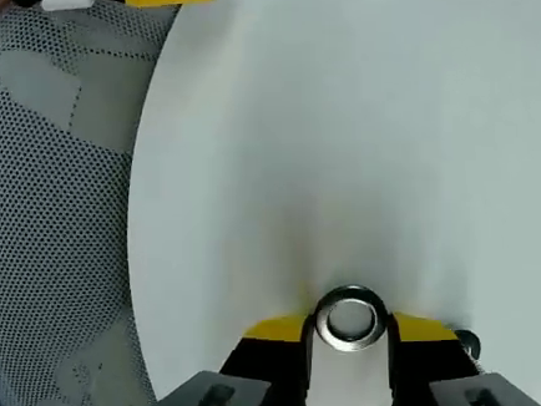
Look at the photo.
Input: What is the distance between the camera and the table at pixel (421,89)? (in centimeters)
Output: Roughly 10.9 cm.
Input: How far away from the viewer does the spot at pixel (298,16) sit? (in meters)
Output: Roughly 0.127 m.
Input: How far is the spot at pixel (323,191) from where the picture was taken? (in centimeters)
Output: Roughly 12.2 cm.
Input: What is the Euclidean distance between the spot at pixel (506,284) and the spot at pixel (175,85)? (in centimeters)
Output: Roughly 22.8 cm.
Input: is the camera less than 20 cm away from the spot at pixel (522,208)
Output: Yes.
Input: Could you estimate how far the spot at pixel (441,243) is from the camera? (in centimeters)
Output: Roughly 10.6 cm.
